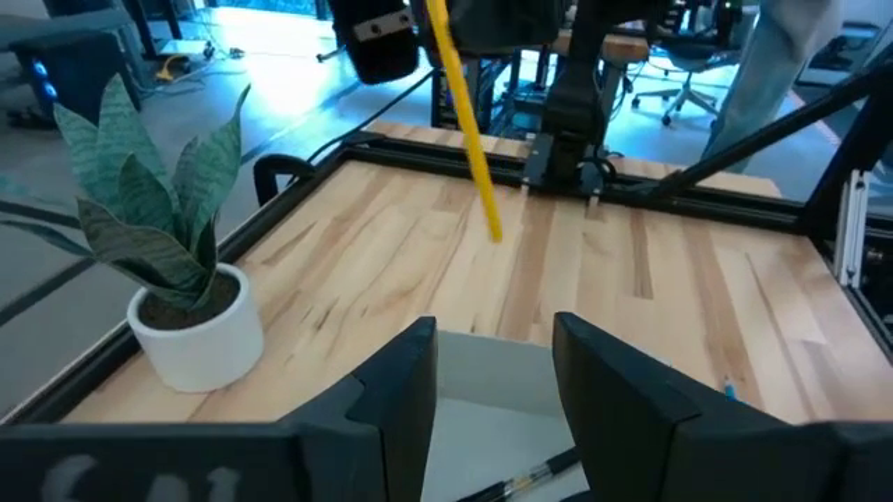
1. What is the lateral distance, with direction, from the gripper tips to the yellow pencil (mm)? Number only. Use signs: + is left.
12
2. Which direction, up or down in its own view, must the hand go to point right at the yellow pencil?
up
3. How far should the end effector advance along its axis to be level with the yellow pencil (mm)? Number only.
120
